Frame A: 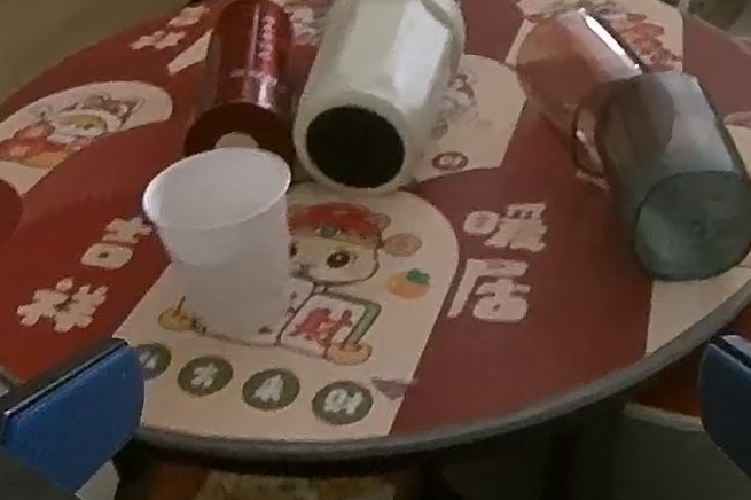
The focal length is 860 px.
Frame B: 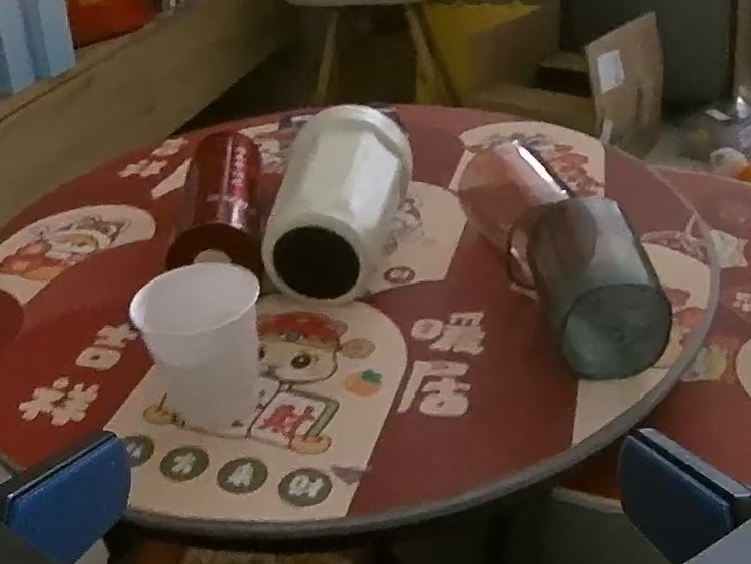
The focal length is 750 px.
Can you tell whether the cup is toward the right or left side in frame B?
left
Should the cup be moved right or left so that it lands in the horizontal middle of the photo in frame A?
right
